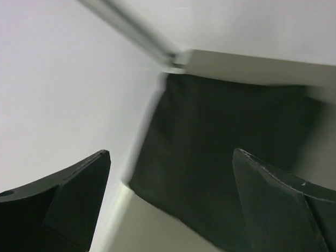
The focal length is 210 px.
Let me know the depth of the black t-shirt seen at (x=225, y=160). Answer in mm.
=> I'd estimate 262 millimeters.
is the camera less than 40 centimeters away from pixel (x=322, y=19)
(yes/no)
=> yes
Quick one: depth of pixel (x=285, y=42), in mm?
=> 233 millimeters, roughly.
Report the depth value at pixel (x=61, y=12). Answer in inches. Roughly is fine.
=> 10 inches from the camera.
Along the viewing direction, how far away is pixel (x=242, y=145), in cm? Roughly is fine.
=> I'd say 25 centimeters.
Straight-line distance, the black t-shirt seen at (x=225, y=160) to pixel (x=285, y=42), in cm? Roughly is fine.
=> Somewhere around 15 centimeters.
